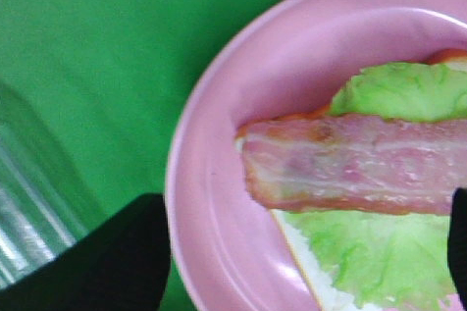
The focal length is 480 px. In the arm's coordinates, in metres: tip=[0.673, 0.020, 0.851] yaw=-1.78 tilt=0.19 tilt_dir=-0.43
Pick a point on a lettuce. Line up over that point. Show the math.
Lettuce: pixel (386, 259)
Going straight down, the gripper lands at: (294, 133)
Error right in the picture ≈ 0.043 m
Error up in the picture ≈ -0.060 m
Picture right, in the arm's axes = (cos(yaw), sin(yaw)) = (cos(-1.78), sin(-1.78)) = (-0.208, -0.978)
Picture up, in the arm's axes = (-sin(yaw), cos(yaw)) = (0.978, -0.208)
Move = error right * picture right + error up * picture up = 0.043 * (-0.208, -0.978) + (-0.060) * (0.978, -0.208) = (-0.068, -0.030) m
New position = tip + move = (0.673, 0.020) + (-0.068, -0.030) = (0.605, -0.010) m
Distance to move = sqrt((-0.068)^2 + (-0.030)^2) = 0.074 m
Lined up already (within 0.02 m)? 0.074 >= 0.02, so no
